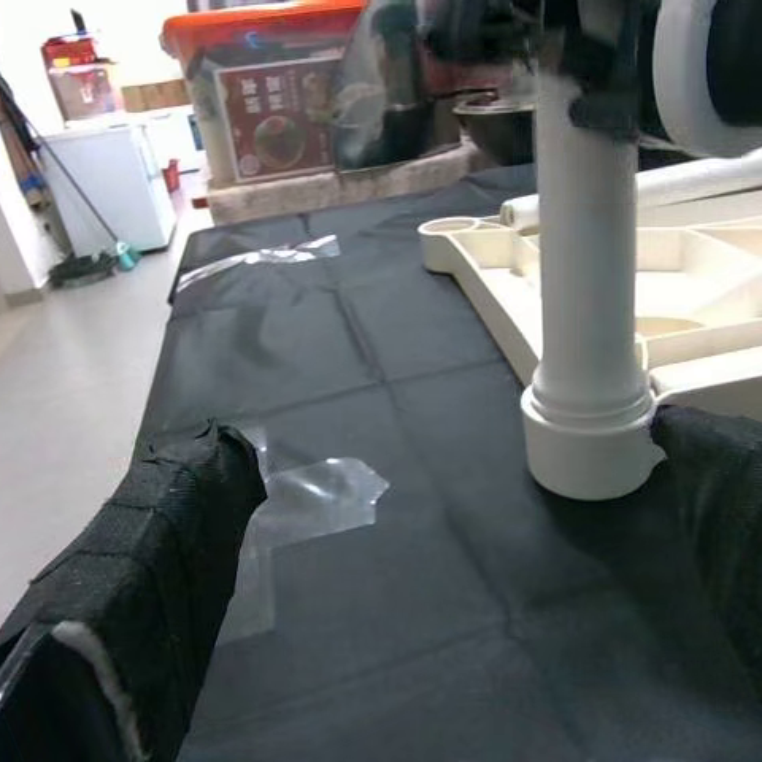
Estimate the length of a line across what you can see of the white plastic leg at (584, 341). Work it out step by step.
Actual size ≈ 15.9 cm
Edge pixels: (562, 78), (598, 499)
Apparent size = √((598 - 562)² + (499 - 78)²) = 423 px
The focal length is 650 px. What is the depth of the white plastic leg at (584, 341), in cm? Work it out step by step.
Depth = focal length × actual size / apparent size = 650 × 15.9 / 423 = 24.4 cm
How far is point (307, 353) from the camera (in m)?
0.45
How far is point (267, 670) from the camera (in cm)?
21.3
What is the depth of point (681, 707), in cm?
18.3
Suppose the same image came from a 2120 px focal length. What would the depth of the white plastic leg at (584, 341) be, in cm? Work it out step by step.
Depth = focal length × actual size / apparent size = 2120 × 15.9 / 423 = 79.7 cm
